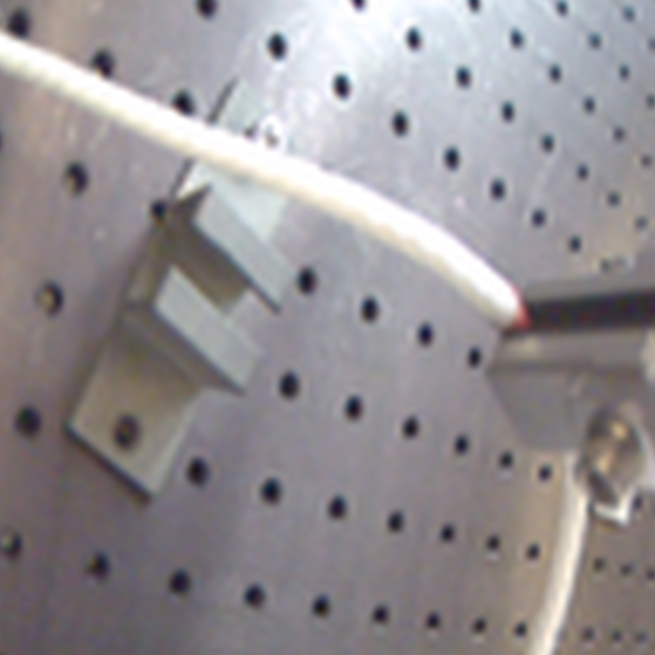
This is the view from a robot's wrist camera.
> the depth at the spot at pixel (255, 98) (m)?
0.21 m from the camera.
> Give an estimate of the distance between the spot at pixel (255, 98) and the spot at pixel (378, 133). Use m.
Best guess: 0.05 m.
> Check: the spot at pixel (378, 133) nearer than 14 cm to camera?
No.
